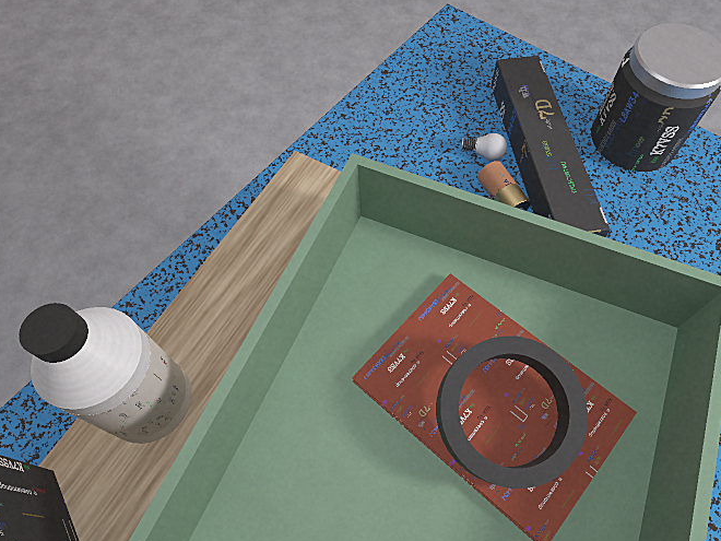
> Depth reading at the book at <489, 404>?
15.9 inches
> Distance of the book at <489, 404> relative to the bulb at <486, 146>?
9.5 inches
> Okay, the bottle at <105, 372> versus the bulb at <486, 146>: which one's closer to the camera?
the bottle
